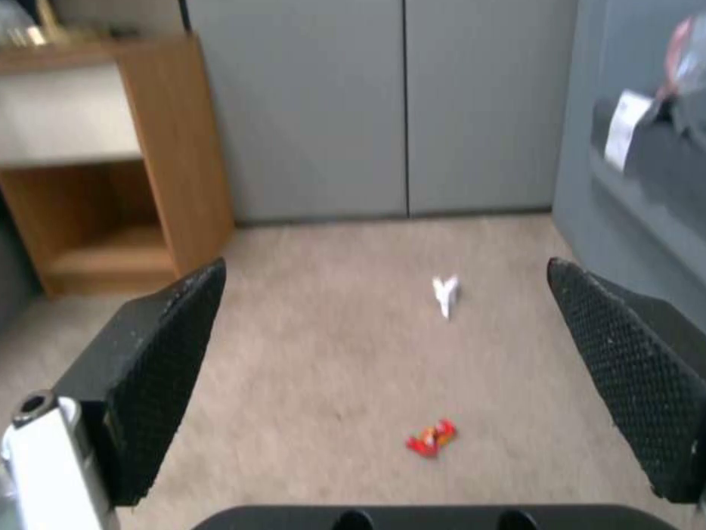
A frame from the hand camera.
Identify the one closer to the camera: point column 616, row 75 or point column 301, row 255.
The nearer one is point column 616, row 75.
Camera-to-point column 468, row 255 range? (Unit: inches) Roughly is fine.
Estimated at 38 inches.
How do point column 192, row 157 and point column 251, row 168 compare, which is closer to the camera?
The closer one is point column 192, row 157.
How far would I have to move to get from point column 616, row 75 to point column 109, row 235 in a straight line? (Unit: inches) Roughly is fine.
Roughly 53 inches.
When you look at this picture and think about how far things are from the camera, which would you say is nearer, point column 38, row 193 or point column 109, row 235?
Point column 38, row 193 is in front.
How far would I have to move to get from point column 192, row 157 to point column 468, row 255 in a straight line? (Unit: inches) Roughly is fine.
My estimate is 30 inches.
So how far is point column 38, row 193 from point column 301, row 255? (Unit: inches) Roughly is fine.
27 inches or so.
